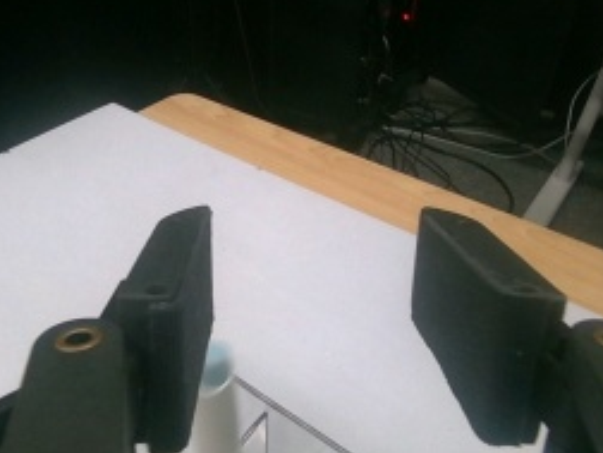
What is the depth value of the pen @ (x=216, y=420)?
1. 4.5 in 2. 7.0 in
2
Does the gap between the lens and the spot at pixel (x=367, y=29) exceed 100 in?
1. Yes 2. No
2
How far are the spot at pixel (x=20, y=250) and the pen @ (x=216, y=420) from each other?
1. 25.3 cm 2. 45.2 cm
1
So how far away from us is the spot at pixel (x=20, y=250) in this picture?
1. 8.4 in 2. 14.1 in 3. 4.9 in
2
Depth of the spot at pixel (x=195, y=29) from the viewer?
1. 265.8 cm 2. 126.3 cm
2
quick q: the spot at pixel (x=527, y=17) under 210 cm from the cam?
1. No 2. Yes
2
